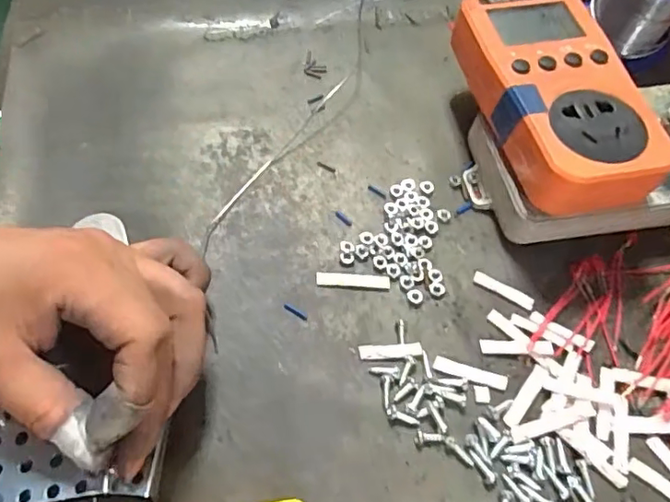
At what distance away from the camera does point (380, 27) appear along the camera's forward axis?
0.366 meters

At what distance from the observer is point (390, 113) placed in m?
0.337

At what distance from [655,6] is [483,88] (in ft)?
0.482

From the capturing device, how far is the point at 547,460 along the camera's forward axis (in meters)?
0.253

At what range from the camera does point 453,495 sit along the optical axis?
0.811ft

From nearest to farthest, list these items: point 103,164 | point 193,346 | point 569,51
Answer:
point 193,346, point 569,51, point 103,164

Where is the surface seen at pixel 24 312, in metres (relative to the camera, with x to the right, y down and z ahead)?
(-0.108, 0.020, 0.188)

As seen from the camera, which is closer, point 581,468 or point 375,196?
point 581,468

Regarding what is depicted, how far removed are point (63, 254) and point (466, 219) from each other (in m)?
0.202

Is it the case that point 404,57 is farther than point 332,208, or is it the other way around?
point 404,57

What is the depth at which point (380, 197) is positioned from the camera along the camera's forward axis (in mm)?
305

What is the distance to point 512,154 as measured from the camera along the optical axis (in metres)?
0.271

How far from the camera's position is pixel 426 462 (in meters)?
0.251

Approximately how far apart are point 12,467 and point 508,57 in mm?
277

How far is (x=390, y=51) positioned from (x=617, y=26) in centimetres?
14.6

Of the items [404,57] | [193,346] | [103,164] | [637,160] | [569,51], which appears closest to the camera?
[193,346]

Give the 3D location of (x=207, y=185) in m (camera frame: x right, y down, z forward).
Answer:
(-0.072, -0.038, 0.301)

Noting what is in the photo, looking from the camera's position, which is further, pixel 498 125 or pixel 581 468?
pixel 498 125

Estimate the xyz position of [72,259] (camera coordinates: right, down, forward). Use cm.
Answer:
(-9.5, 0.2, 19.5)

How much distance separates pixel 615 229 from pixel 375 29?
0.194 metres

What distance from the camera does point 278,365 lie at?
0.261 metres

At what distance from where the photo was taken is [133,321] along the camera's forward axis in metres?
0.186
